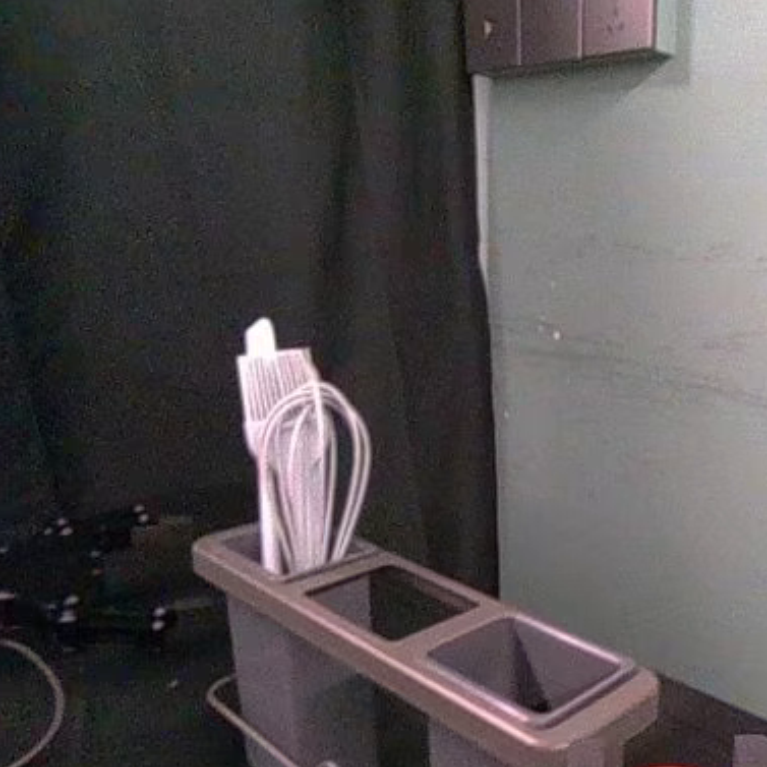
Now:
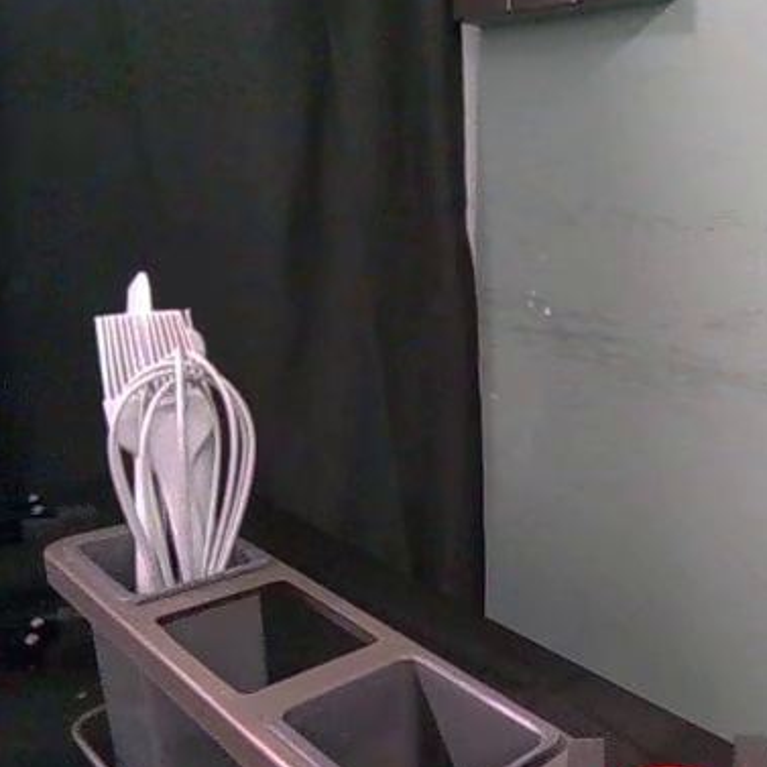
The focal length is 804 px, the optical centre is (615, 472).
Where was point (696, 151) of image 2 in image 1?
[693, 190]
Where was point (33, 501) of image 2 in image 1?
[139, 511]
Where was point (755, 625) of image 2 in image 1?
[756, 618]
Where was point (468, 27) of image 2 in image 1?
[480, 79]
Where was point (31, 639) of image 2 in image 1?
[157, 626]
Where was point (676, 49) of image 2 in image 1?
[673, 100]
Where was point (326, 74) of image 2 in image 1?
[352, 124]
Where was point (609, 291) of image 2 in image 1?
[615, 317]
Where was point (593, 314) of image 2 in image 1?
[600, 337]
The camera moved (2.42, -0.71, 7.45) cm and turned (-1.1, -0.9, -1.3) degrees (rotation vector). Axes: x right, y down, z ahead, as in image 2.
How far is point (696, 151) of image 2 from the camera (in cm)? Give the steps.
Same point in image 1: (693, 190)
Lens distortion: small
With the camera's turn undone = (693, 190) rotated by (1.1, 0.9, 1.3) degrees = (713, 174)
Shift in y = 174 - 151 = 23 px
Pixels from centre = 174 - 472 = -298 px
Depth = (focal length * move down - pixels from centre * move ahead) / shift = (804 * (-0.71) - (-298) * 7.45) / 23 = (-570.84 - (-2220.1)) / 23 = 1649.26 / 23 = 71.7 cm
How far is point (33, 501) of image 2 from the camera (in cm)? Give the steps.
Same point in image 1: (139, 511)
Lens distortion: small
With the camera's turn undone = (139, 511) rotated by (1.1, 0.9, 1.3) degrees = (156, 485)
Shift in x = 156 - 33 = 123 px
Pixels from centre = 156 - 615 = -459 px
Depth = (focal length * move right - pixels from centre * move ahead) / shift = (804 * 2.42 - (-459) * 7.45) / 123 = (1945.68 - (-3419.55)) / 123 = 5365.23 / 123 = 43.6 cm
